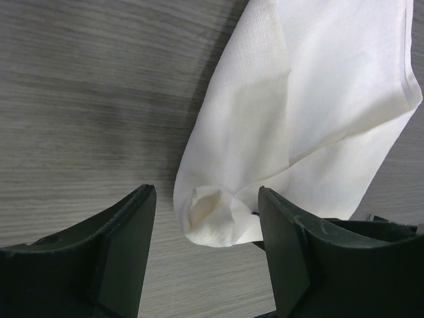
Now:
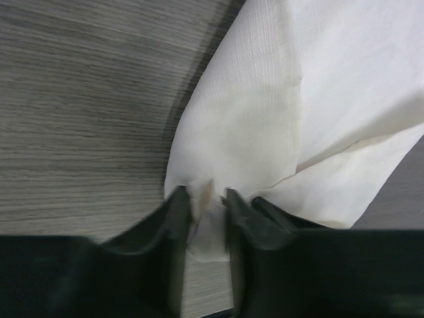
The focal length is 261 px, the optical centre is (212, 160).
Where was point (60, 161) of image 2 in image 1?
[61, 191]
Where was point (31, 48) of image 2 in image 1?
[39, 102]
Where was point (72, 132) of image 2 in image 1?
[71, 166]
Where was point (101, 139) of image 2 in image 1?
[94, 171]
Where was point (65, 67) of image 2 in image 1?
[65, 115]
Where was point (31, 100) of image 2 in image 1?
[37, 142]
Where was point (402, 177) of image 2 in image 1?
[379, 192]
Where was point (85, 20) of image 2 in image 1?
[80, 78]
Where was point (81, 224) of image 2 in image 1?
hidden
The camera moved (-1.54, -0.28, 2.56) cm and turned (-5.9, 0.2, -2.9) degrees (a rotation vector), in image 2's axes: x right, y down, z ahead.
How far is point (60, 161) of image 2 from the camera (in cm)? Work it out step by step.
Match in image 1: (61, 191)
Lens distortion: small
With the camera's turn undone = (61, 191) rotated by (5.9, -0.2, 2.9) degrees = (60, 156)
Disparity in y = 156 − 161 = -5 px, too small to triangulate
Depth ≈ 13.2 cm
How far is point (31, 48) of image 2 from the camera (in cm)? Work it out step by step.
Match in image 1: (39, 102)
Lens distortion: small
With the camera's turn undone = (39, 102) rotated by (5.9, -0.2, 2.9) degrees = (36, 64)
Disparity in y = 64 − 48 = 16 px
Pixels from centre = 64 − 160 = -96 px
Depth = (focal length × move down − pixels from centre × move ahead) ÷ disparity = (261 × (-0.28) − (-96) × 2.56) ÷ 16 = (-73.08 − (-245.76)) ÷ 16 = 172.68 ÷ 16 = 10.8 cm
